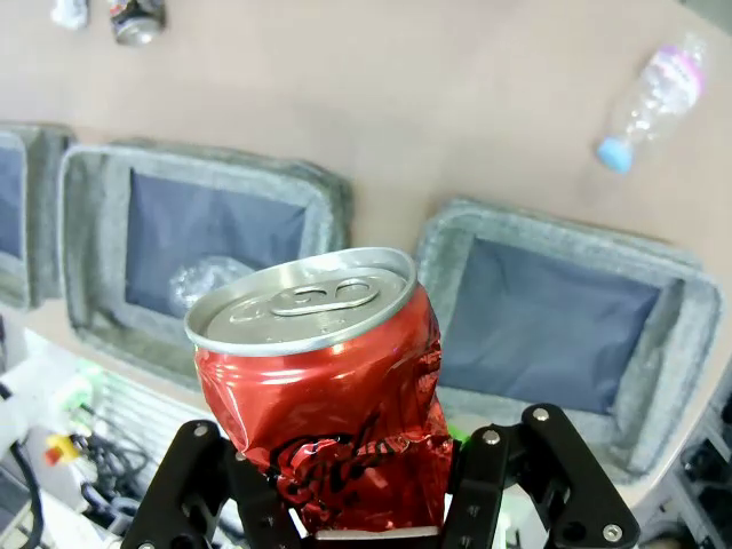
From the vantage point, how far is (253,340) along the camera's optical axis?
10.2 cm

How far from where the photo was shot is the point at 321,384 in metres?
0.096

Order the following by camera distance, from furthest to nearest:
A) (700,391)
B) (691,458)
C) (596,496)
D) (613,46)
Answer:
(691,458) > (700,391) > (613,46) > (596,496)

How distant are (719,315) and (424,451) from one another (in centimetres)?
38.3

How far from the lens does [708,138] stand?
0.991ft

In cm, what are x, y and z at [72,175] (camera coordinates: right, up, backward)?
(-31.0, 11.8, -35.8)

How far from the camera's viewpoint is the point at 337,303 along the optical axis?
4.63 inches

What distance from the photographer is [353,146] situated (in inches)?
14.22

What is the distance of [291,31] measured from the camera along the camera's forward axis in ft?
1.104

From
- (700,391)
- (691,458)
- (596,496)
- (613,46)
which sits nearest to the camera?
(596,496)

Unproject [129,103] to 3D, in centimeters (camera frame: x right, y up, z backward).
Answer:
(-25.4, 19.9, -37.4)

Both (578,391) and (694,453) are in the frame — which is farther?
(694,453)

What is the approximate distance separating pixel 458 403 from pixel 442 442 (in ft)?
1.055

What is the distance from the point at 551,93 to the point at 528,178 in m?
0.084

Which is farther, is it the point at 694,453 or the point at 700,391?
the point at 694,453

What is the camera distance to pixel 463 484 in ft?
0.299

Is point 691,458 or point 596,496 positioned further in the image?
point 691,458

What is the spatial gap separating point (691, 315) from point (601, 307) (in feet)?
0.310

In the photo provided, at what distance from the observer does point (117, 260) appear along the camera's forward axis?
42.0cm

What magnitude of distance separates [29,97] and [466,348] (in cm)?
62.6

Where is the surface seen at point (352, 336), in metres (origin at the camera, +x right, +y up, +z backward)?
(-0.002, -0.012, -0.099)

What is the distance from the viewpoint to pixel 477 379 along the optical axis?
397mm

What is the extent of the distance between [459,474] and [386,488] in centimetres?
2.0
